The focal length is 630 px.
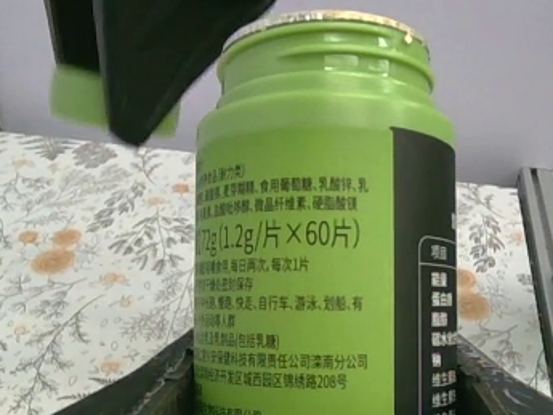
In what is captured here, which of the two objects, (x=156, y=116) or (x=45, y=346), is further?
(x=45, y=346)

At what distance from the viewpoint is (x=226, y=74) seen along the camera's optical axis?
115mm

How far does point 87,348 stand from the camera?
0.531 meters

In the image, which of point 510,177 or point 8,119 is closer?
point 510,177

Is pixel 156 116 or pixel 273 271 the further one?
pixel 156 116

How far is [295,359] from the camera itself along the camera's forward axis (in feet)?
0.308

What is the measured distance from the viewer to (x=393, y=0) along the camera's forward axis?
720 mm

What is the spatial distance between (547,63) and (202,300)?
71.8 cm

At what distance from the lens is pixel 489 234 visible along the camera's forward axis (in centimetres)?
66.4

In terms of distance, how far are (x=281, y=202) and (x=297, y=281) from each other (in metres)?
0.013

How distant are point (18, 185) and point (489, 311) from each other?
54.6cm

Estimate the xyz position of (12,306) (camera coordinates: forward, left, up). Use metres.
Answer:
(0.576, 0.236, -0.090)

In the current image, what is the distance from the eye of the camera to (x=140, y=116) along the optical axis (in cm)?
23.3

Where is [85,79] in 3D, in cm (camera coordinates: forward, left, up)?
(24.1, 7.0, 4.7)

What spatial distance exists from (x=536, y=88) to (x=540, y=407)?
0.723 m

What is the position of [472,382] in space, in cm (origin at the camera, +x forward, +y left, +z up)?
(10.4, -3.4, -3.0)

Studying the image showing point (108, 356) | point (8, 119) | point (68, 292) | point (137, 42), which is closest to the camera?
point (137, 42)

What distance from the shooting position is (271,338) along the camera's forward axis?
0.313ft

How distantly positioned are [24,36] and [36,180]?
213mm

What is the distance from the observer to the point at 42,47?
2.788 feet

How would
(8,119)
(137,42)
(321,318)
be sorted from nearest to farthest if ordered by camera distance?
(321,318) → (137,42) → (8,119)

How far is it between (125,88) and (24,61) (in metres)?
0.713

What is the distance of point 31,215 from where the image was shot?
2.305 ft
